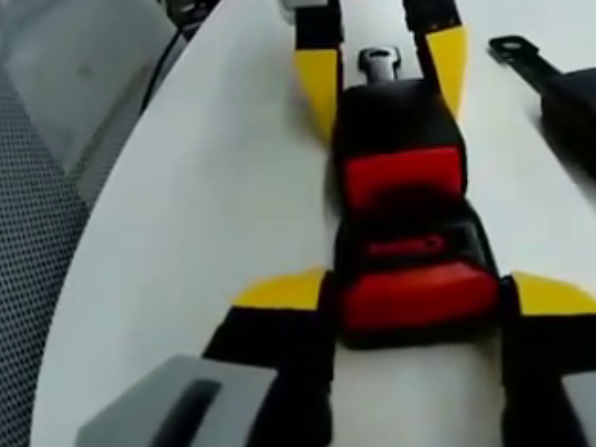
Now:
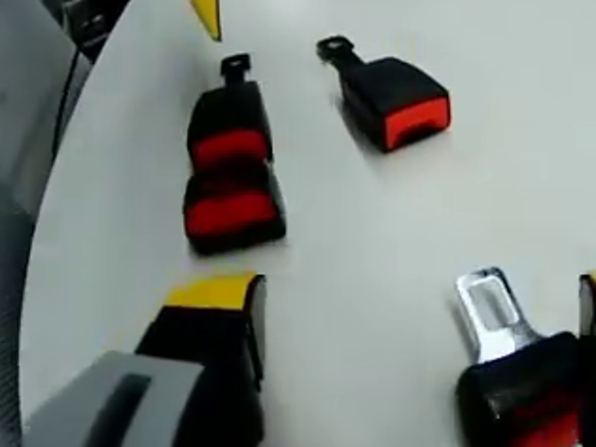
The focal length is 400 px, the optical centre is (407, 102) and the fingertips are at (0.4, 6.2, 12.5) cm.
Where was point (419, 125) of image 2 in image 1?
out of view
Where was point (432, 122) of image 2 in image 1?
out of view
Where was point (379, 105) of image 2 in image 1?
out of view
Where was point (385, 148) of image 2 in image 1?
out of view
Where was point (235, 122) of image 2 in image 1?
[413, 137]
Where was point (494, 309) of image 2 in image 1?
out of view
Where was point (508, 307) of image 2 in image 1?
out of view
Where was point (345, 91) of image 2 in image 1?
[547, 107]
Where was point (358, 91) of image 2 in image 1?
[585, 111]
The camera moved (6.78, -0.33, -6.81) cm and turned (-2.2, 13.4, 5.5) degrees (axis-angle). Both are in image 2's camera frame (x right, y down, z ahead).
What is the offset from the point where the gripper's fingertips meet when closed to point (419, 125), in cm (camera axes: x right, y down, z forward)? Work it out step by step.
Match in image 1: out of view, so can't triangulate
Depth ≈ 23.5 cm
Right of the camera = (x - centre x) * depth / focal length = (419 - 407) * 23.5 / 400 = 0.7 cm
Down from the camera = (y - centre y) * depth / focal length = (125 - 102) * 23.5 / 400 = 1.4 cm
From the fingertips = (right, down, depth) - fingertips = (0.7, 1.4, 23.5) - (0.4, 6.2, 12.5) = (0.3, -4.8, 11.0) cm
Would closing now pinch that exact spot? no
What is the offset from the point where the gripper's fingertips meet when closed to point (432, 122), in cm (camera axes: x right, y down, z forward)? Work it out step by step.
Match in image 1: out of view, so can't triangulate
Depth ≈ 23.8 cm
Right of the camera = (x - centre x) * depth / focal length = (432 - 407) * 23.8 / 400 = 1.5 cm
Down from the camera = (y - centre y) * depth / focal length = (122 - 102) * 23.8 / 400 = 1.2 cm
From the fingertips = (right, down, depth) - fingertips = (1.5, 1.2, 23.8) - (0.4, 6.2, 12.5) = (1.1, -5.0, 11.3) cm
Would closing now pinch that exact spot? no
